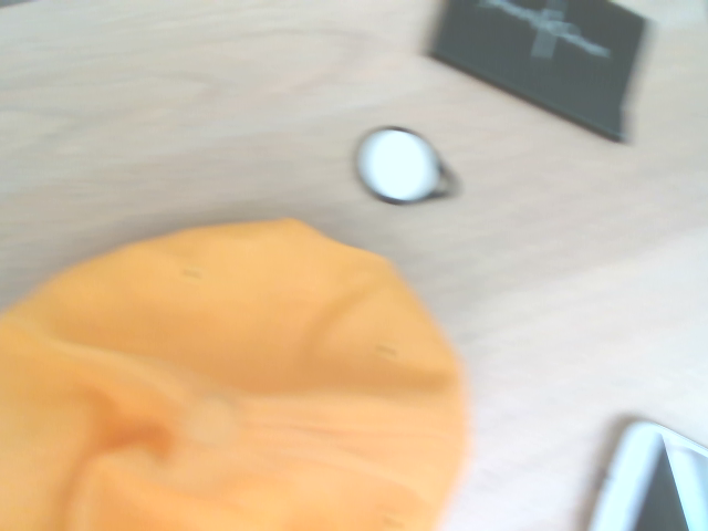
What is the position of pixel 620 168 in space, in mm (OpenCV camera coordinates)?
(131, -45, 336)

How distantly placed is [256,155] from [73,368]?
0.397ft

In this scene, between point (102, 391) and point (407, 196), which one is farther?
point (407, 196)

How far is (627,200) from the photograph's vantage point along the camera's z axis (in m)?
0.34

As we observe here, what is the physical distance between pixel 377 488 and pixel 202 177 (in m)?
0.15

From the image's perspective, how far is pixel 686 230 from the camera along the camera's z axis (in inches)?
13.38

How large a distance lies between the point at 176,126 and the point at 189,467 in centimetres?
14.9

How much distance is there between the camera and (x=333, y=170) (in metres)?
0.31

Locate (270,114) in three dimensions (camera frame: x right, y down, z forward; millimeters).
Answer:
(-39, -67, 309)

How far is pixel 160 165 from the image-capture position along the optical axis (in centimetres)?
29.9

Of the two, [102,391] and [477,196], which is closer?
[102,391]

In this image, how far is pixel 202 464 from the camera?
0.23m

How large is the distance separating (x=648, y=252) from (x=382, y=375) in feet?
0.53

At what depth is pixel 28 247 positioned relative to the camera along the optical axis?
0.29 m

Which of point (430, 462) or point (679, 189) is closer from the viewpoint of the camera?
point (430, 462)

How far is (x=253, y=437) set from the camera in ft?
0.78

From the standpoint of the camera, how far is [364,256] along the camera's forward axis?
0.916 feet

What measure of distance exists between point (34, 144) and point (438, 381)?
0.20m

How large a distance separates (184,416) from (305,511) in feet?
0.18

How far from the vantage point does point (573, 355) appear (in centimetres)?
32.6

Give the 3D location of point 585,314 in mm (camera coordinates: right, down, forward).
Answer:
(112, 27, 329)
